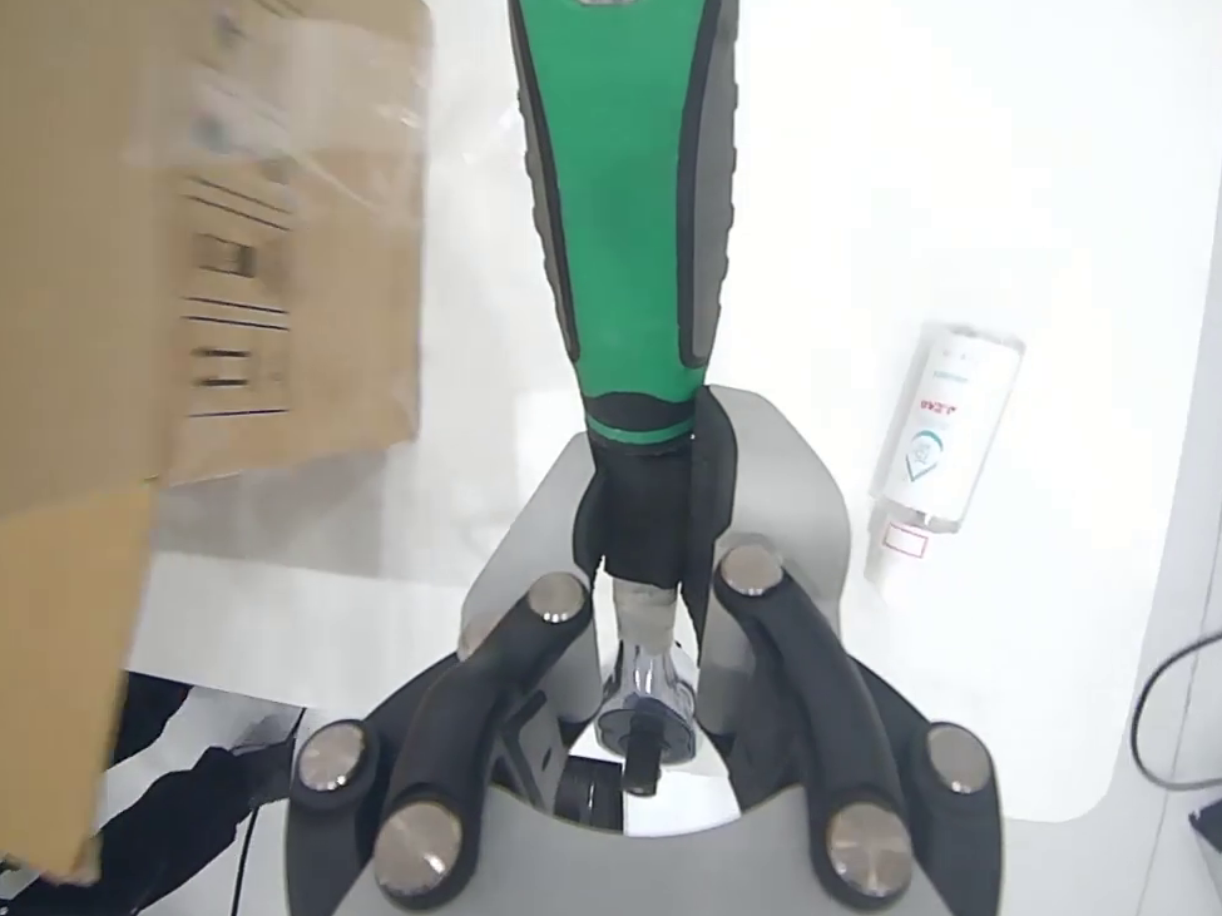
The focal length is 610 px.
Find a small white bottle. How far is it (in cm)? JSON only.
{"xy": [949, 420], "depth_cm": 28.1}
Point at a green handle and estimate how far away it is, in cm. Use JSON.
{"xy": [621, 34], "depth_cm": 6.2}
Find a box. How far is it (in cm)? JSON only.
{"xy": [158, 65], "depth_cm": 17.2}
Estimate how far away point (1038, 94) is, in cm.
30.1
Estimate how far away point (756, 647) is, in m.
0.08
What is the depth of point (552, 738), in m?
0.09
